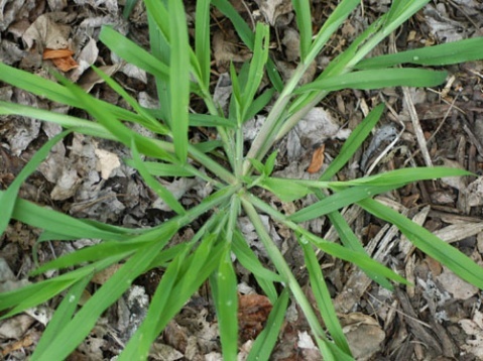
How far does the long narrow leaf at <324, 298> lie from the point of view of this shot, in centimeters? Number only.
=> 62
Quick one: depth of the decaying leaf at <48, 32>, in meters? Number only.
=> 0.68
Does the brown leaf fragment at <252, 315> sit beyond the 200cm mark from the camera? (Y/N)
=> N
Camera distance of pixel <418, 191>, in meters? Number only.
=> 0.71
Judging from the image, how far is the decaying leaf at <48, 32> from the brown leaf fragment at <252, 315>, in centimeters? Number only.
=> 27
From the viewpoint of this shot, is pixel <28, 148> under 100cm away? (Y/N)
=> Y
